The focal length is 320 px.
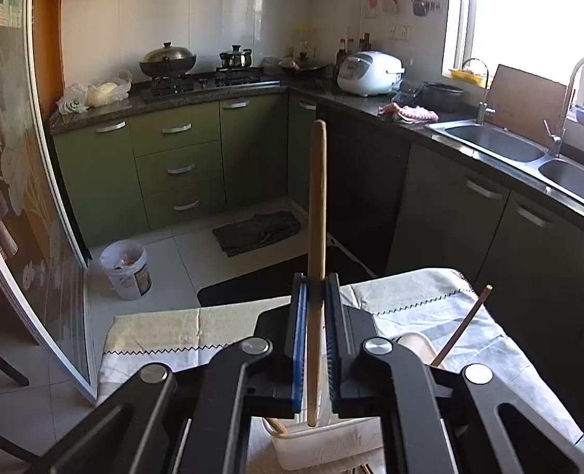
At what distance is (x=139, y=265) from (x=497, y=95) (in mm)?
1778

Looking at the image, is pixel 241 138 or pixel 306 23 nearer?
pixel 241 138

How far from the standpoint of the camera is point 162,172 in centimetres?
156.3

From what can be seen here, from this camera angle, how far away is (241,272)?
5.315ft

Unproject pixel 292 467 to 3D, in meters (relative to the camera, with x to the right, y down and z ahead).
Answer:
(-0.005, 0.242, 0.274)

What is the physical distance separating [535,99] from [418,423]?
143.6cm

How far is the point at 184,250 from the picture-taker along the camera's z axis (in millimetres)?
1742

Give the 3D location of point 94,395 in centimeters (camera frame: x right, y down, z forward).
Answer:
(-73.3, 60.0, 92.0)

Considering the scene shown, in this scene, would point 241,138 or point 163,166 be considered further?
point 241,138

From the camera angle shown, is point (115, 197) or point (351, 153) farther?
point (115, 197)

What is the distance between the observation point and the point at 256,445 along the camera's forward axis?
313mm

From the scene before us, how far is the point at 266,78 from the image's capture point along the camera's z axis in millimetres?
1709

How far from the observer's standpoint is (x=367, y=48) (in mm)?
1634

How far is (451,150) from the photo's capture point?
0.881 meters

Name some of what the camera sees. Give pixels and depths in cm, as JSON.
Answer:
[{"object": "double sink", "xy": [551, 160], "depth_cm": 83.6}, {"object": "light chopstick", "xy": [317, 229], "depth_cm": 11.8}]

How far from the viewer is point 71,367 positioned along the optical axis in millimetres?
827

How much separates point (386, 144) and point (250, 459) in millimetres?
1103

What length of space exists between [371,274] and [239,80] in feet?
4.149
